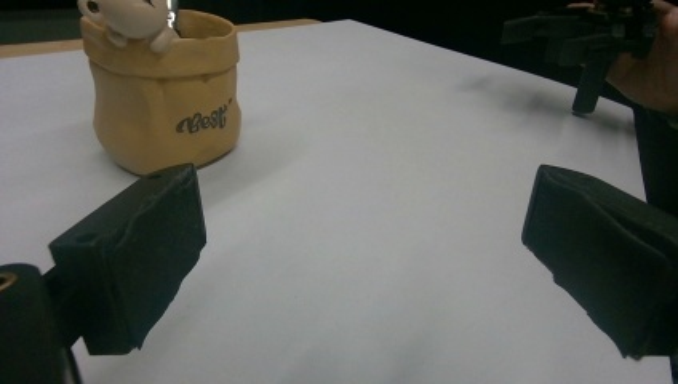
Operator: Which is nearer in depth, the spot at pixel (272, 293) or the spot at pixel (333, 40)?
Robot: spot at pixel (272, 293)
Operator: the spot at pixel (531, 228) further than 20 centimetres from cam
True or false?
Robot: False
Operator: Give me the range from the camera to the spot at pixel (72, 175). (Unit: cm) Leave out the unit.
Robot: 19.2
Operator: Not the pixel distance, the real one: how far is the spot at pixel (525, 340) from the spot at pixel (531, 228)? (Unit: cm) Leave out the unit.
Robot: 9.3
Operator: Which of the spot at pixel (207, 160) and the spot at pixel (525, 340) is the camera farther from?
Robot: spot at pixel (207, 160)
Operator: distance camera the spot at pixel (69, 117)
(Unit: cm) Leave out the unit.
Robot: 23.9
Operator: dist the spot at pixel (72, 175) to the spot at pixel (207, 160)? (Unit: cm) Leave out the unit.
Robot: 7.1
